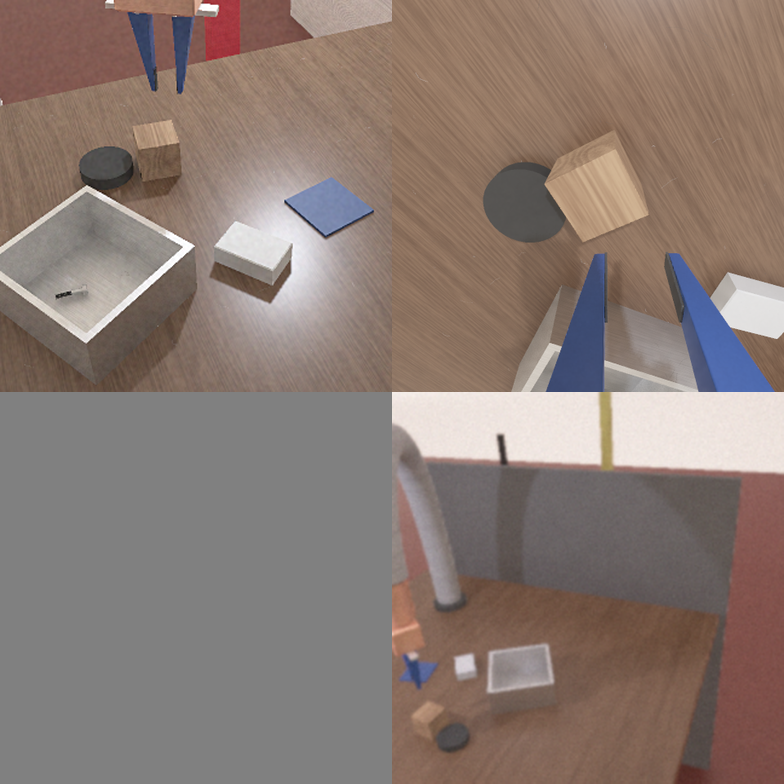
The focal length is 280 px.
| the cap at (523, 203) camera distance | 0.192 m |
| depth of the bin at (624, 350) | 0.211 m |
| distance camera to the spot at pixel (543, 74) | 0.167 m |
